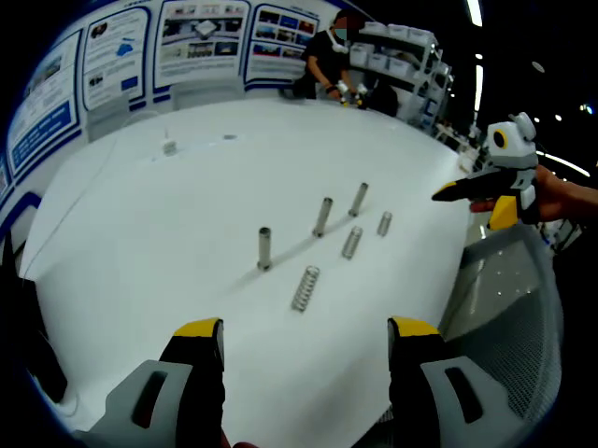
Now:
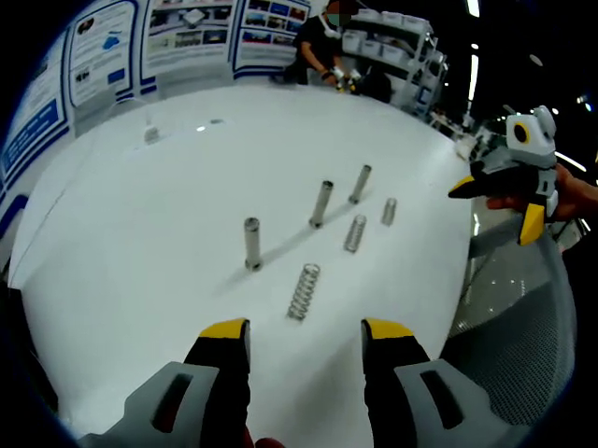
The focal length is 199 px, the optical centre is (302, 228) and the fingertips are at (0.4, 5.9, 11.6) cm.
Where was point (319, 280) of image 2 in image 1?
[318, 280]
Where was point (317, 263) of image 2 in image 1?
[317, 266]
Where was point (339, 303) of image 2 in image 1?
[336, 300]
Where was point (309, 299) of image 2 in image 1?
[310, 295]
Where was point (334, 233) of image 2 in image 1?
[334, 242]
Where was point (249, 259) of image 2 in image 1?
[261, 261]
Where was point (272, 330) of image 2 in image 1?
[278, 320]
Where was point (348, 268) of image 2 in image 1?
[344, 271]
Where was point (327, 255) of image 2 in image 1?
[327, 260]
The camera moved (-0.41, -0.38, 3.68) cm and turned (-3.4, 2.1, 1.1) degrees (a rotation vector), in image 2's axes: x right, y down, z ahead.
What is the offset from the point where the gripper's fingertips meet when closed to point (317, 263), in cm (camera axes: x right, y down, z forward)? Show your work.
Match in image 1: (317, 266)
Lens distortion: small
Corrected for the turn = (317, 266) rotated by (3.4, -2.1, -1.1) degrees = (310, 254)
Parallax in y = 254 - 263 = -9 px, too small to triangulate
Estimated depth ≈ 19.5 cm
Right of the camera = (x - centre x) · depth / focal length = (317 - 302) · 19.5 / 199 = 1.5 cm
Down from the camera = (y - centre y) · depth / focal length = (263 - 228) · 19.5 / 199 = 3.4 cm
From the fingertips = (right, down, depth) - fingertips = (1.5, 3.4, 19.5) - (0.4, 5.9, 11.6) = (1.1, -2.5, 7.9) cm
Between the fingers? no
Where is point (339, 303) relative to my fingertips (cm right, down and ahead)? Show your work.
Match in image 1: (336, 300)
Lens distortion: small
Corrected for the turn = (336, 300) rotated by (3.4, -2.1, -1.1) degrees = (329, 286)
Parallax in y = 286 - 303 = -17 px
Pixels from centre = 286 - 228 = 58 px
Depth = (focal length · move down - pixels from centre · move ahead) / parallax = (199 · (-0.38) - 58 · 3.68) / (-17) = (-75.62 - 213.44) / (-17) = -289.06 / (-17) = 17.0 cm
Right of the camera ≈ 3.4 cm
Down from the camera ≈ 6.8 cm
From the fingertips = (right, down, depth) - fingertips = (3.4, 6.8, 17.0) - (0.4, 5.9, 11.6) = (3.0, 0.9, 5.4) cm
Between the fingers? no
